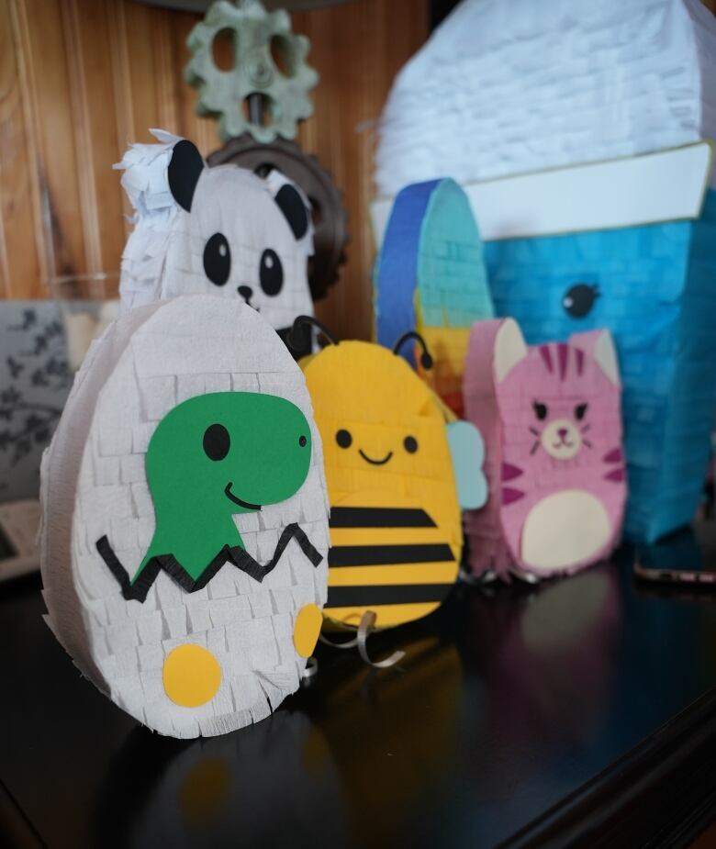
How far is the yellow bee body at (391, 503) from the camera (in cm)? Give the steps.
Edges: (361, 341), (388, 629)
Real size: about 21.4 cm
Size in the image = sqrt((388 - 361)^2 + (629 - 341)^2) = 289 px
Focal length: about 720 px
Distance from the camera = focal length * real size / size in the image = 720 * 21.4 / 289 = 53.3 cm
